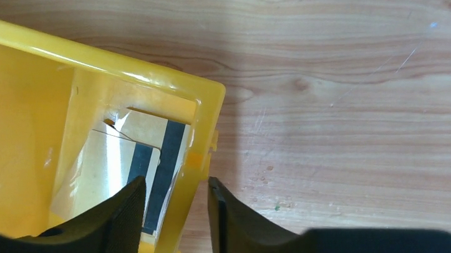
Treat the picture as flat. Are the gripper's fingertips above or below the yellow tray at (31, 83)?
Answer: Below
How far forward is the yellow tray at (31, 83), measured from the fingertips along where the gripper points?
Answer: 4.6 centimeters
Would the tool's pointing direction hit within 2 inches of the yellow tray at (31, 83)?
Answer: No
